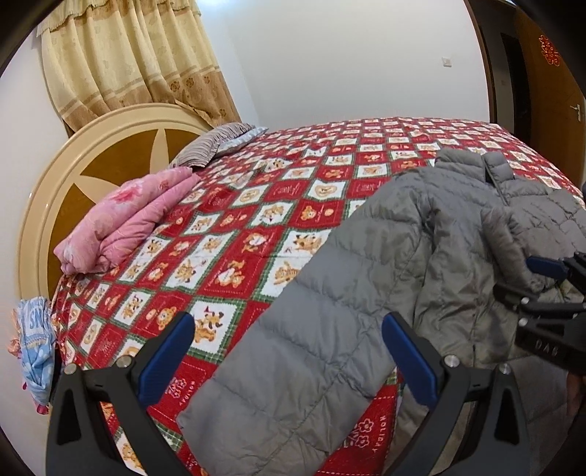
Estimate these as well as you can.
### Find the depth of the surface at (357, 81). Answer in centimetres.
154.8 cm from the camera.

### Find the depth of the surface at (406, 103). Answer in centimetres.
151.5 cm from the camera.

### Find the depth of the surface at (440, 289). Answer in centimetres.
17.0 cm from the camera.

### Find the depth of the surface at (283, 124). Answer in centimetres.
208.1 cm from the camera.

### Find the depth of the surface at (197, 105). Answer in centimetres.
132.1 cm from the camera.

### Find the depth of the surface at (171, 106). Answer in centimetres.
110.9 cm from the camera.

